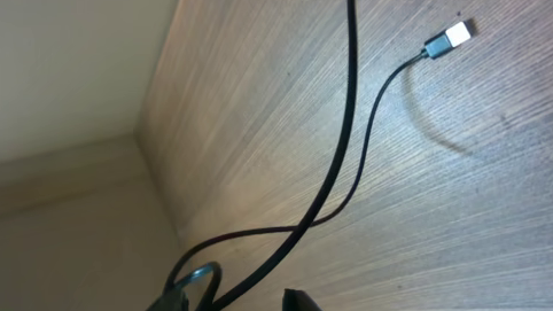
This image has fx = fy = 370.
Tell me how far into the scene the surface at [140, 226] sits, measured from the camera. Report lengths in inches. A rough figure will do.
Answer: 32 inches.
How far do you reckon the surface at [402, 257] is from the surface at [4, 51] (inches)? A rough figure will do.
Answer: 22 inches.
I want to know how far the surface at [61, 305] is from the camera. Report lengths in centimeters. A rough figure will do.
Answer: 70 centimeters.
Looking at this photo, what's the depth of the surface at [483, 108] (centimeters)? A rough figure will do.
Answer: 28 centimeters.
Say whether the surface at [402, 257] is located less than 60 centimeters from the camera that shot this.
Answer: Yes.
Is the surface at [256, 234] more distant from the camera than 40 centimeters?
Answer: Yes.
